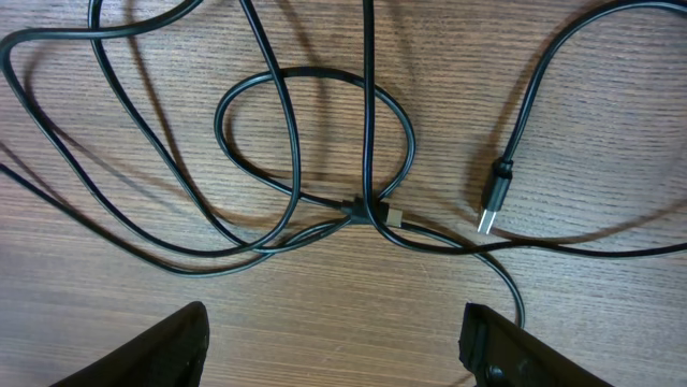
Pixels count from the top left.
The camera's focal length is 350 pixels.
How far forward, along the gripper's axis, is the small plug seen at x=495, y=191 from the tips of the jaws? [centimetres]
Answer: Around 5.6 cm forward.
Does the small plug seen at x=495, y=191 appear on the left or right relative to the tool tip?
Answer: Hmm, right.
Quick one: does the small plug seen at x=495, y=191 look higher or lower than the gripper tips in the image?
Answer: In the image, the small plug seen at x=495, y=191 appears higher than the gripper tips.
